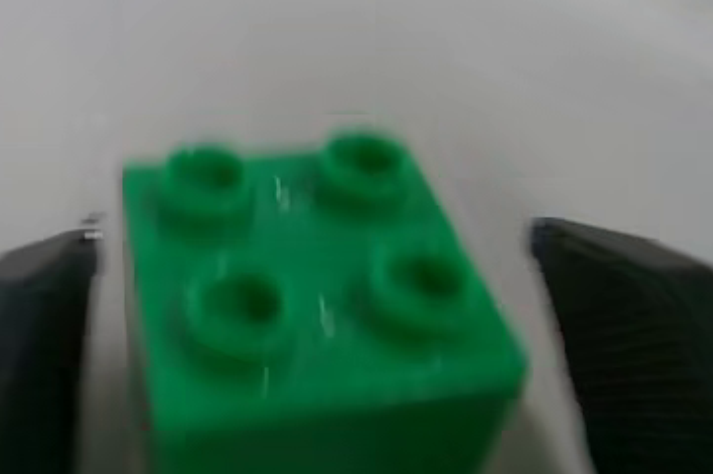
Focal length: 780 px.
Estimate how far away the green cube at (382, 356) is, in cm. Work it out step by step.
Actual size ≈ 3.4 cm
Edges: (143, 380), (519, 343)
Size in the image = √((519 − 143)² + (380 − 343)²) = 378 px
Distance = focal length × actual size ÷ size in the image = 780 × 3.4 ÷ 378 = 7.0 cm
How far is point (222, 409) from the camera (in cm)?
6.5
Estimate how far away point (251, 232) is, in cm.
8.1
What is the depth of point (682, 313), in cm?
7.3
